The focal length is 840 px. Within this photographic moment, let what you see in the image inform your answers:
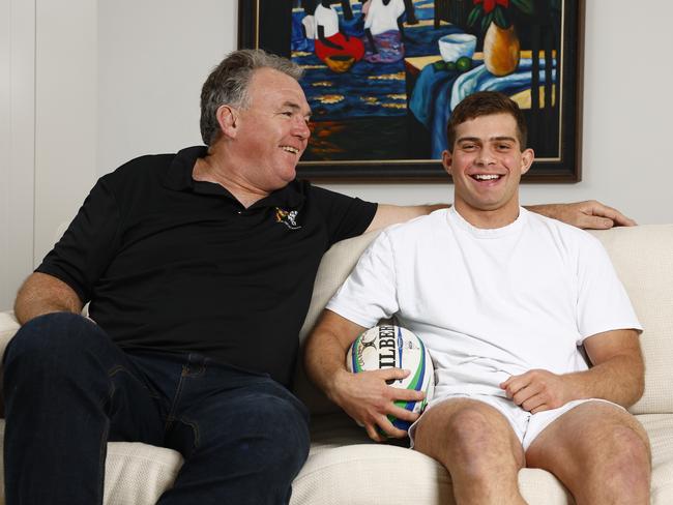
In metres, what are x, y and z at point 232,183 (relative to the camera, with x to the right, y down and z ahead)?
(-0.29, -0.19, 2.31)

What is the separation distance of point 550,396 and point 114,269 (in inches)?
43.0

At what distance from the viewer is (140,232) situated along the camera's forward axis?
84.4 inches

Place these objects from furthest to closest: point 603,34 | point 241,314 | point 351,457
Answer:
point 603,34 → point 241,314 → point 351,457

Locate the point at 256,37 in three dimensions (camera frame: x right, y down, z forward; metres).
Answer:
(-0.32, -0.85, 3.36)

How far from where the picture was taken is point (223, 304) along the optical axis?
6.68ft

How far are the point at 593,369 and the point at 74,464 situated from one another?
1135 millimetres

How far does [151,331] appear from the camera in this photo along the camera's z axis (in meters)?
2.00

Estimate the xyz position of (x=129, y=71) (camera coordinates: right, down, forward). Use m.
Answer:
(-0.87, -0.76, 3.54)

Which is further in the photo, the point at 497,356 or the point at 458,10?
the point at 458,10

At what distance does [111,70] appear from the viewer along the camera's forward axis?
3545mm

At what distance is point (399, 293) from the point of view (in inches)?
82.6

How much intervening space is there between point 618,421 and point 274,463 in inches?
26.8

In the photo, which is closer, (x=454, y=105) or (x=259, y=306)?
(x=259, y=306)

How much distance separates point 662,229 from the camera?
91.7 inches

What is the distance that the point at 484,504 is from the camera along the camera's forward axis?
1.50 m

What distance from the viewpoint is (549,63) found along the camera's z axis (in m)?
3.07

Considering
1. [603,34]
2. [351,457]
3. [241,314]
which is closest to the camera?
[351,457]

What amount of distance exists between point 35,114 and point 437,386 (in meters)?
1.96

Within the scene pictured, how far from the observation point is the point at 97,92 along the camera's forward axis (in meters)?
3.55

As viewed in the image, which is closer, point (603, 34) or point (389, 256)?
point (389, 256)

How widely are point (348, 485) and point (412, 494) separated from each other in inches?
5.0

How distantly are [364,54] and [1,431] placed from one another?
6.51 ft
